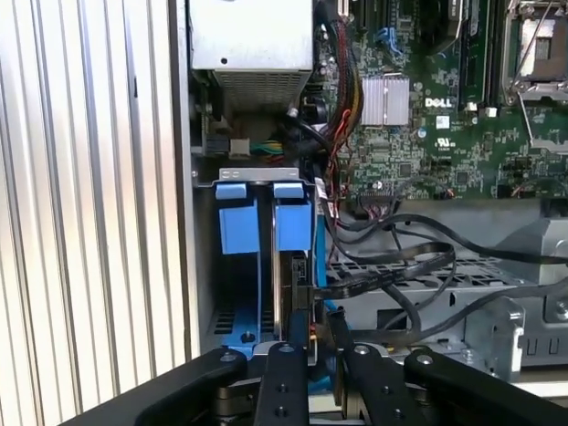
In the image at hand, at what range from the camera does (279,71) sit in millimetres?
189

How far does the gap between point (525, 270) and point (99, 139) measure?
393 millimetres

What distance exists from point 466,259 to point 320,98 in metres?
0.216

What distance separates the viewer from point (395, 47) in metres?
0.329

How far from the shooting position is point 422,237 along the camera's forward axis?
360mm

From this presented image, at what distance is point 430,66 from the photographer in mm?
337

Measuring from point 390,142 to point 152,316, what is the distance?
28.9 centimetres

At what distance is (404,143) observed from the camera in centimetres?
34.5

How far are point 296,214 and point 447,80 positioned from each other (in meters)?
0.236

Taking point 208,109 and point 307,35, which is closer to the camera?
point 307,35

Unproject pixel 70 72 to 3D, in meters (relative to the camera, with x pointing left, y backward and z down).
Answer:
(0.195, -0.328, -0.129)

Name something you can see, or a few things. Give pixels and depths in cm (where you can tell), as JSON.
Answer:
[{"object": "perforated metal cage", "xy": [440, 305], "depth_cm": 28.4}, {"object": "black disk wire", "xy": [377, 277]}]

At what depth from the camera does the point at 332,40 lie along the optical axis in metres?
0.263

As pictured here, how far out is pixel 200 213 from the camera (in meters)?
0.202

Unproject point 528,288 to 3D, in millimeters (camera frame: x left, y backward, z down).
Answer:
(-173, -252, 54)

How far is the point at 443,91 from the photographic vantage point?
0.341m

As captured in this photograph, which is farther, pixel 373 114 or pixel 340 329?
pixel 373 114

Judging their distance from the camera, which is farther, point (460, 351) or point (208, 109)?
point (460, 351)
